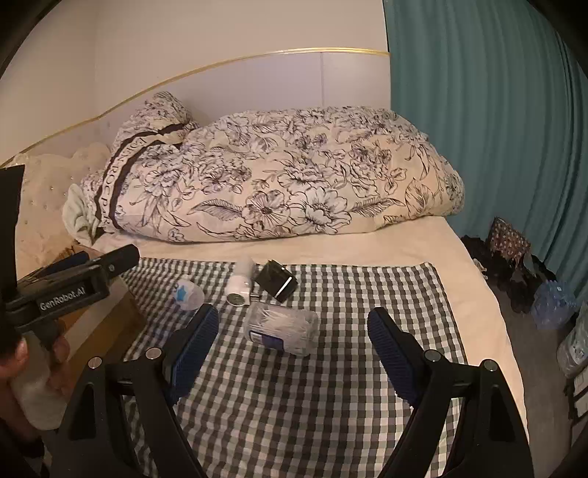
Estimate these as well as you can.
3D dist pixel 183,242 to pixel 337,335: 42.8 centimetres
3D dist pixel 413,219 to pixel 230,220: 45.3 centimetres
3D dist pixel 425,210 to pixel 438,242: 10.0 centimetres
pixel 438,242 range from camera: 44.2 centimetres
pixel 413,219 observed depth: 53.2 centimetres
